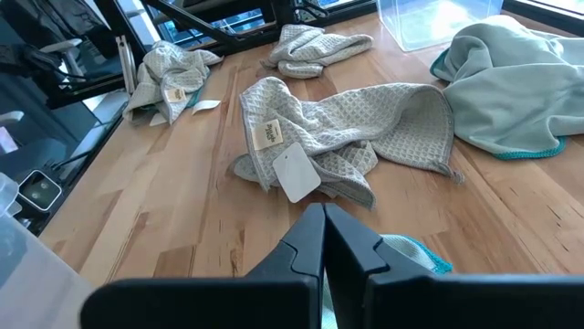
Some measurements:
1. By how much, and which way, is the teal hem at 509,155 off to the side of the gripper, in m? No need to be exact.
0.18 m right
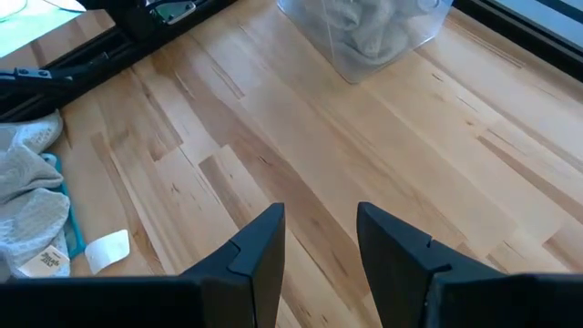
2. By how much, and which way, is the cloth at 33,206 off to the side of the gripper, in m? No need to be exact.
0.30 m left
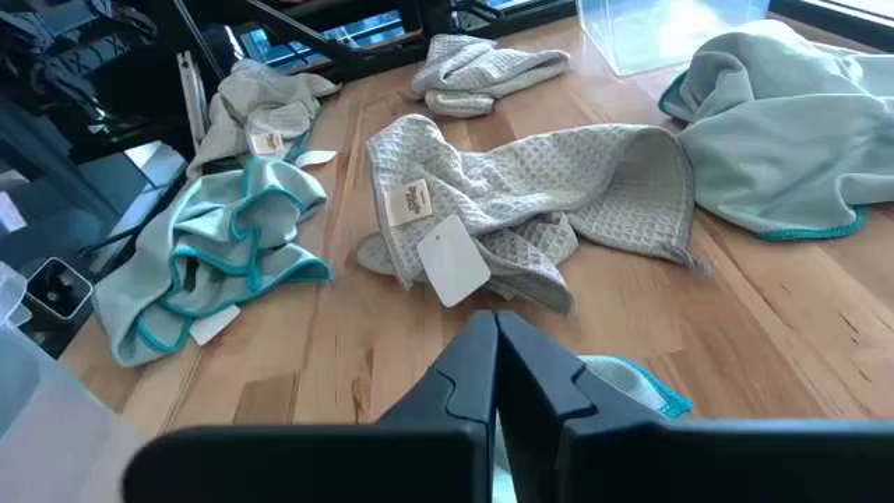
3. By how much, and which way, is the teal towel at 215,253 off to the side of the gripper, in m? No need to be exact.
0.20 m left
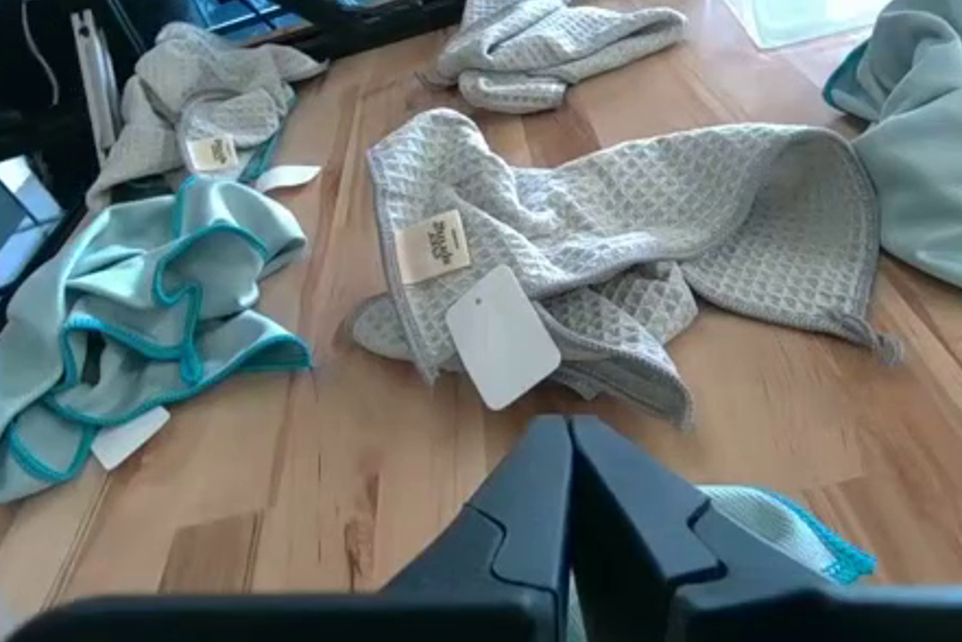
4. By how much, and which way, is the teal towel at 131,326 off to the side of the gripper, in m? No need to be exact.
0.20 m left
